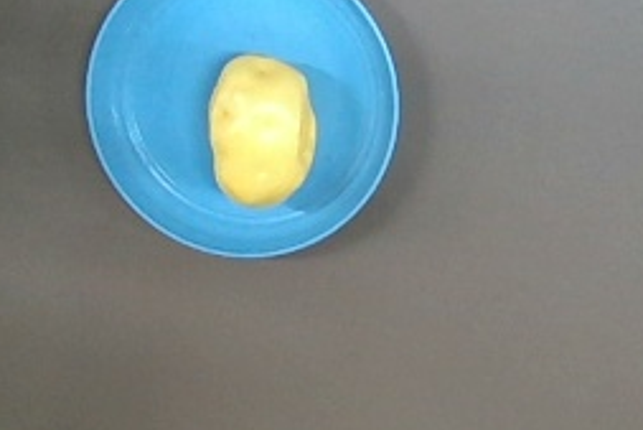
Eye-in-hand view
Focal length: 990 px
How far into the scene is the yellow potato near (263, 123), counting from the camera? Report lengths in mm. 580 millimeters
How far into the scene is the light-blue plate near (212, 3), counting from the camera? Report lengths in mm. 620 millimeters
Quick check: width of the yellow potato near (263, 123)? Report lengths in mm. 63 millimeters
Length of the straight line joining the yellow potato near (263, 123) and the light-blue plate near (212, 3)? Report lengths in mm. 93 millimeters
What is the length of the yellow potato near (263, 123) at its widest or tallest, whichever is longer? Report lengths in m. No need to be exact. 0.09 meters
